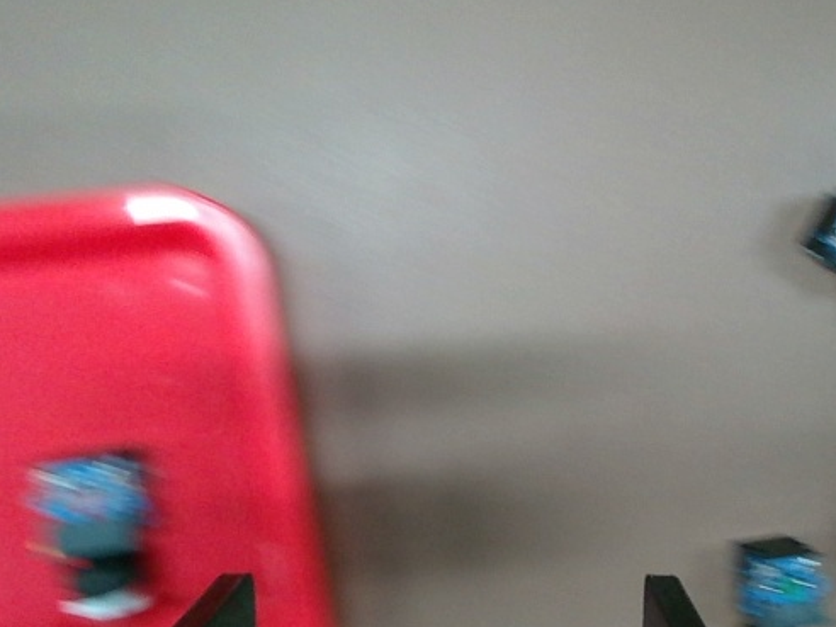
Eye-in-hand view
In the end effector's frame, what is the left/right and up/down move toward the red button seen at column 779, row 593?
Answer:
The gripper should go 15.6 cm right and 8.2 cm down.
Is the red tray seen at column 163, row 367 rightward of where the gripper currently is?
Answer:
no
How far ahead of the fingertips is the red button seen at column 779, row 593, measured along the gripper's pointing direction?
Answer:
16.4 cm ahead.
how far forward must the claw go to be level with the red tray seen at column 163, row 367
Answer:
Roughly 13.5 cm ahead of the tips.
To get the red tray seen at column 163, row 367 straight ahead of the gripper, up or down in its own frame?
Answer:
To aim directly at the red tray seen at column 163, row 367, the end effector must shift, in its own frame, up.
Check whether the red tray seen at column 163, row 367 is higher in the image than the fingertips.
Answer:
Yes.
